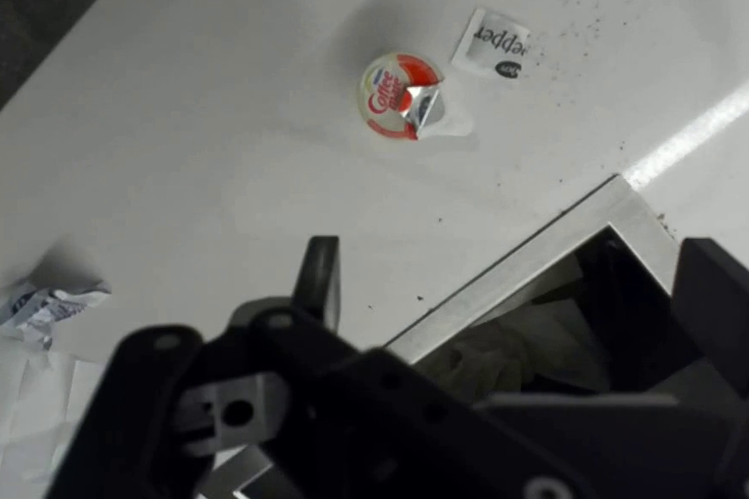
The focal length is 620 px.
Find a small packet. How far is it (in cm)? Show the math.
Location: (492, 48)
Edge pixels: (464, 34), (525, 58)
Span in the image = sqrt((525 - 464)**2 + (58 - 34)**2) = 66 px
Actual span ~ 2.8 cm
Depth = focal length * actual span / span in the image = 620 * 2.8 / 66 = 26.3 cm
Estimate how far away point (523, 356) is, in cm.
56.9
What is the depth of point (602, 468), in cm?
8.3
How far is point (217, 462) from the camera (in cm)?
35.4
